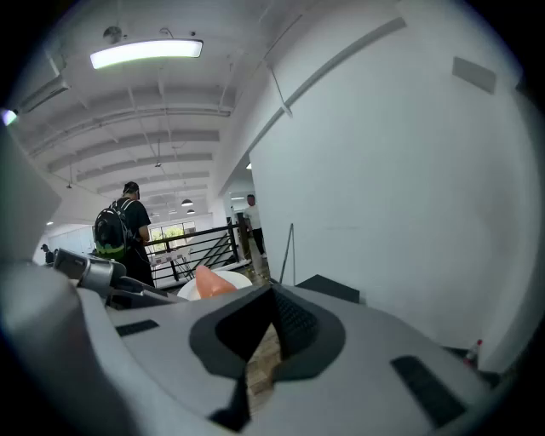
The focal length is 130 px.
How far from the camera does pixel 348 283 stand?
0.809 meters

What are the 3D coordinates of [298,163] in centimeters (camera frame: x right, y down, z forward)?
(22.3, -49.2, 109.8)

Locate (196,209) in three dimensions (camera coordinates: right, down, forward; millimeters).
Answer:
(-4170, -465, 6344)

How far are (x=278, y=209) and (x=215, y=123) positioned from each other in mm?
3130

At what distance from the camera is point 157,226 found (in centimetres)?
513.8

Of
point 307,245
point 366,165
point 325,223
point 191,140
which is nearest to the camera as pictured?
point 366,165

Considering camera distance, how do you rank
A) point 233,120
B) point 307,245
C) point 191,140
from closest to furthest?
point 307,245
point 233,120
point 191,140

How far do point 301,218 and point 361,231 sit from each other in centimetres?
54.2

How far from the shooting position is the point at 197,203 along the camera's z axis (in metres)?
6.343

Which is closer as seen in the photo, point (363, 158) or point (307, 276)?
point (363, 158)

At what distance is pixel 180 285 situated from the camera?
2104 mm

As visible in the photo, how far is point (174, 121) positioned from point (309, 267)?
13.042ft

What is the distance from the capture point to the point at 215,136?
322.3cm

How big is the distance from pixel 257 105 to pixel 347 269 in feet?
6.833

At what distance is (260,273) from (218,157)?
3549mm

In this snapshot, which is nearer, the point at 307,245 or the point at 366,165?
the point at 366,165

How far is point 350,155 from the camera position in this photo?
699 mm

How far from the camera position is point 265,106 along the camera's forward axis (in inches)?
48.88

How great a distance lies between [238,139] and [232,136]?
0.374 meters

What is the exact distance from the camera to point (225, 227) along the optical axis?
279.6 cm

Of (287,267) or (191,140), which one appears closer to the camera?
(287,267)

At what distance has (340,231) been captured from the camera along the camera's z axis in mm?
852

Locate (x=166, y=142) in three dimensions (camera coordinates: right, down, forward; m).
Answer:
(-2.847, -2.019, 2.544)
